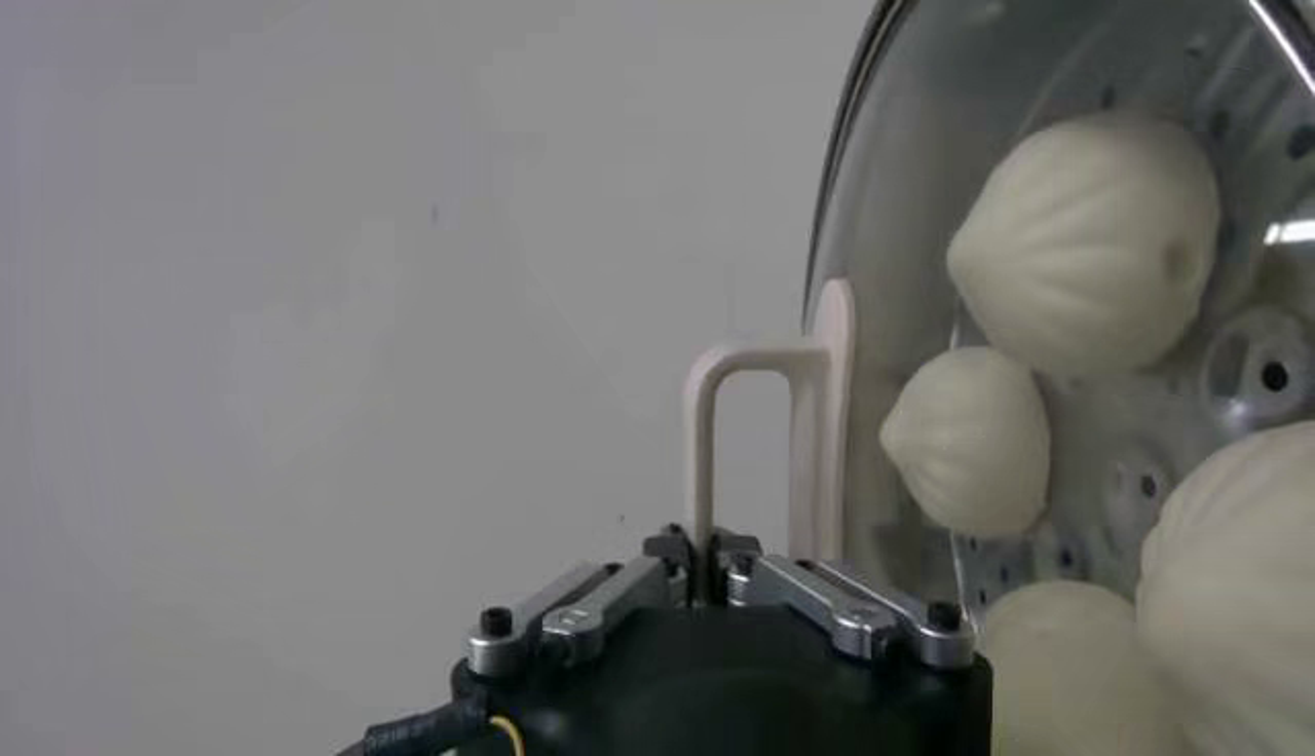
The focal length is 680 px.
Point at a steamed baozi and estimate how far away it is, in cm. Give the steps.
Pixel: (1083, 212)
Opposite edges: (990, 179), (1201, 305)
Size in the image = sqrt((1201 - 990)^2 + (305 - 179)^2) = 246 px
Actual size: about 6.3 cm
Depth = focal length * actual size / size in the image = 680 * 6.3 / 246 = 17.4 cm
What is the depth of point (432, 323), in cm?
49.6
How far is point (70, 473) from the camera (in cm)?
50.1
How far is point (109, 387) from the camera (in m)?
0.50
